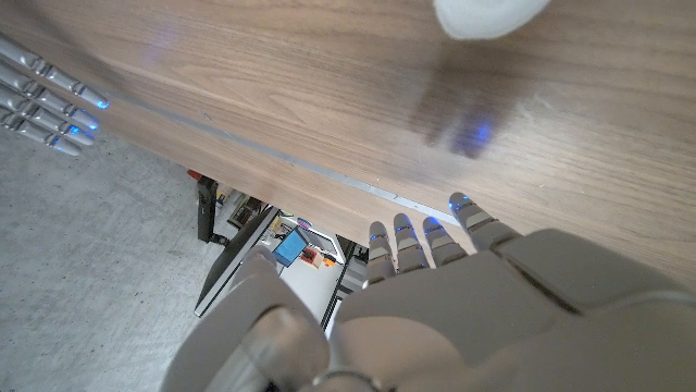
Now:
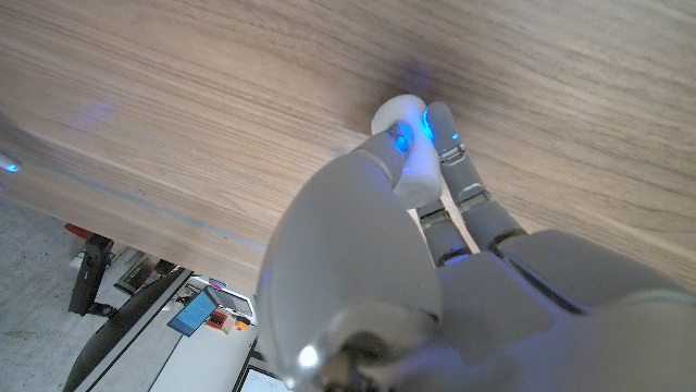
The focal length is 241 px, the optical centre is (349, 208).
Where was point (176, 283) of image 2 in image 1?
[267, 219]
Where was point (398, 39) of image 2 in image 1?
out of view
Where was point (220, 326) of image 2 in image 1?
[311, 261]
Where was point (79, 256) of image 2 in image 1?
[197, 196]
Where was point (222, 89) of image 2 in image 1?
out of view
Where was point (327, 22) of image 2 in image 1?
out of view
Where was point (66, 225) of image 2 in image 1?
[188, 171]
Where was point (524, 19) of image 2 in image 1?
out of view
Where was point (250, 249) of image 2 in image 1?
[318, 177]
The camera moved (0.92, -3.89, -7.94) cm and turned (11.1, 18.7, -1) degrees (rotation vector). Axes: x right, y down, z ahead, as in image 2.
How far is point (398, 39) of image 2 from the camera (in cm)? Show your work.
In image 1: out of view, so can't triangulate
Depth by eye ≈ 12.5 cm
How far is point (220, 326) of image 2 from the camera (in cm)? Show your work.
In image 1: (311, 261)
Lens distortion: small, but non-square pixels can throw off triangulation
Depth by eye ≈ 180.9 cm
